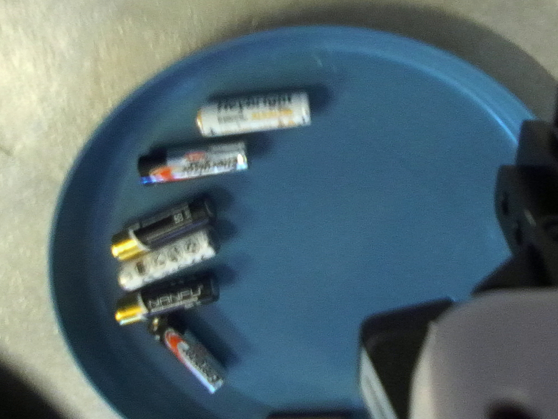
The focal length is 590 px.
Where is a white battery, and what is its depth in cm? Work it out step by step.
Position in the image: (260, 112)
Opposite edges: (196, 120), (309, 107)
Apparent size = √((309 - 196)² + (120 - 107)²) = 114 px
Actual size ≈ 4.9 cm
Distance from the camera = focal length × actual size / apparent size = 590 × 4.9 / 114 = 25.4 cm
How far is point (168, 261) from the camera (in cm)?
28.0
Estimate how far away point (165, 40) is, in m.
0.259
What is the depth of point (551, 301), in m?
0.077
